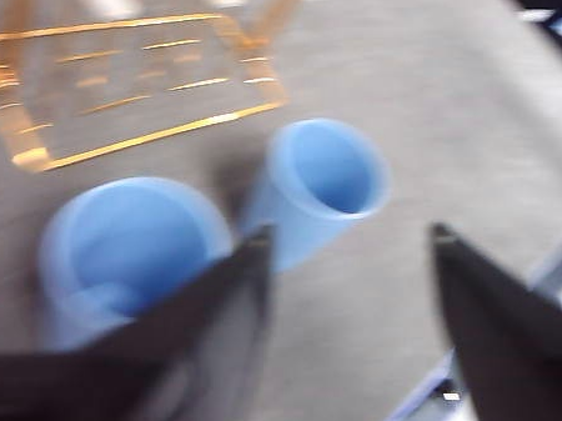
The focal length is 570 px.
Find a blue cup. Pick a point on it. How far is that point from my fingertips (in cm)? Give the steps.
Where the fingertips would meet: at (352, 242), depth ≈ 13.3 cm
Blue cup: at (322, 180), depth ≈ 44.6 cm
Ahead = object depth - fingertip depth = 44.6 - 13.3 = 31.3 cm
Right of the fingertips ≈ -2.4 cm
Down from the fingertips ≈ 1.5 cm
Distance = sqrt(ahead^2 + right^2 + down^2) = sqrt(31.3^2 + (-2.4)^2 + 1.5^2) = 31.4 cm
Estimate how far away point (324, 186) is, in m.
0.448
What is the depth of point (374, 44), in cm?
71.0
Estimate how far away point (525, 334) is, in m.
0.083
